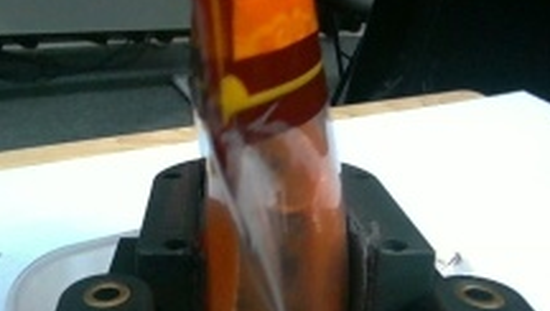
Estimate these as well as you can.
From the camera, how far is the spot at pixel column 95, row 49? I'd estimate 218.6 cm.
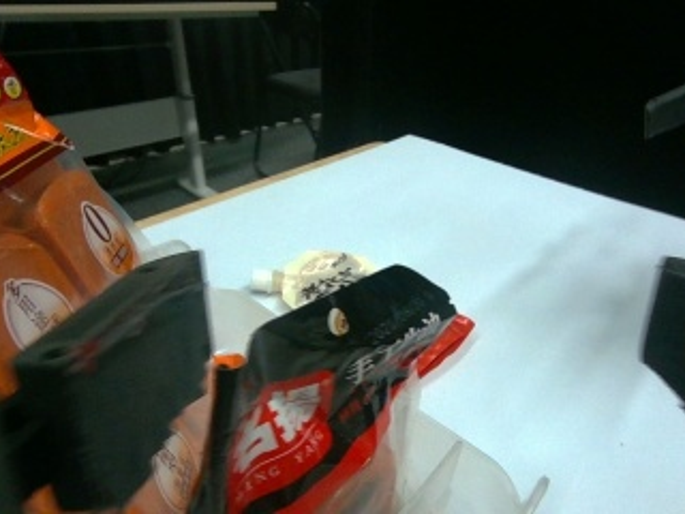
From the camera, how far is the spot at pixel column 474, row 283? I'd estimate 41.6 cm.
